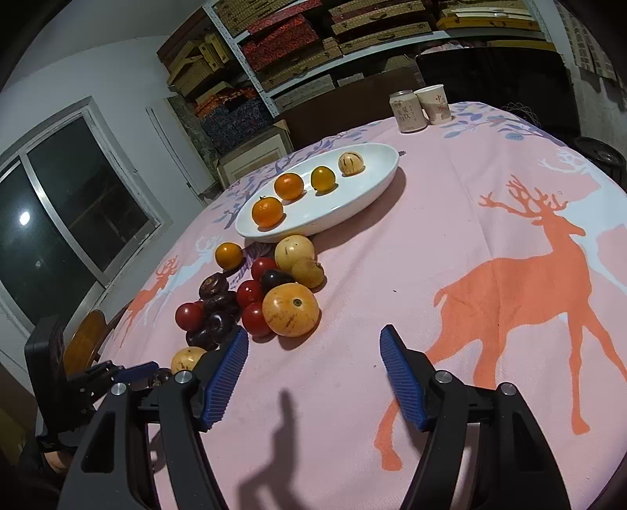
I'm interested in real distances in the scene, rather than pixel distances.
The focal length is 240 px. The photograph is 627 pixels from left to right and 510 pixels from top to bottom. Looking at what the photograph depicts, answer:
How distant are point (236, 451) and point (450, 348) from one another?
0.16 metres

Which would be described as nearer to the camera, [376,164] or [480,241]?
[480,241]

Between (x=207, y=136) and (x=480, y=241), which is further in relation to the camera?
(x=207, y=136)

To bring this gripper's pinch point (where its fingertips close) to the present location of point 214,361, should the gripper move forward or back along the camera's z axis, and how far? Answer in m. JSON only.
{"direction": "back", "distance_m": 0.044}

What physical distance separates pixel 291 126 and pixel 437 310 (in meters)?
1.50

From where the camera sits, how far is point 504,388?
61 millimetres

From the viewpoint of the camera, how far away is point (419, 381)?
74 millimetres

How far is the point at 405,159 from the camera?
0.34m

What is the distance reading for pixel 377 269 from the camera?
0.658 ft

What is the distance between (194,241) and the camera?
484 millimetres

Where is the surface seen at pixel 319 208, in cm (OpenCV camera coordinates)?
(0.6, -8.1, 32.2)

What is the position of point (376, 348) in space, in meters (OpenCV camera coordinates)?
(0.039, 0.053, 0.148)

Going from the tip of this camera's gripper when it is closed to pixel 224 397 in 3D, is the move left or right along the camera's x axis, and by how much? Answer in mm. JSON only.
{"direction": "left", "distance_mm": 37}

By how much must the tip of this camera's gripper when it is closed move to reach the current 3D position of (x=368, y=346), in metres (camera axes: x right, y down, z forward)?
(0.034, 0.016, 0.022)

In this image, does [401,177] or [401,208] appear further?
[401,177]

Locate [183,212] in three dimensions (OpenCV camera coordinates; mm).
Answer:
(-902, -377, 1448)

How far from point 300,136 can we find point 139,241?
3.991ft

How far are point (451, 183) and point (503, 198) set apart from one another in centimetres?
7.2

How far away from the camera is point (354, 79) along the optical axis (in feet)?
3.51

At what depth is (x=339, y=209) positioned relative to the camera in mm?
234

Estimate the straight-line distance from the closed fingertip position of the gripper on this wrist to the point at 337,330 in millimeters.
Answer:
47

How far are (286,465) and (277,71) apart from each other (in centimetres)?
162.8

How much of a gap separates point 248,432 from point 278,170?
2.099ft

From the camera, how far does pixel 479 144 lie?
0.27 meters

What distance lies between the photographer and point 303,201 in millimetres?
366

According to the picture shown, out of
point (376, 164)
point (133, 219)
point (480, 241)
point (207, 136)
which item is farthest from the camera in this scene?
point (207, 136)

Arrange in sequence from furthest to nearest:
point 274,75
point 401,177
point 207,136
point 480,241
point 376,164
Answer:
1. point 207,136
2. point 274,75
3. point 376,164
4. point 401,177
5. point 480,241
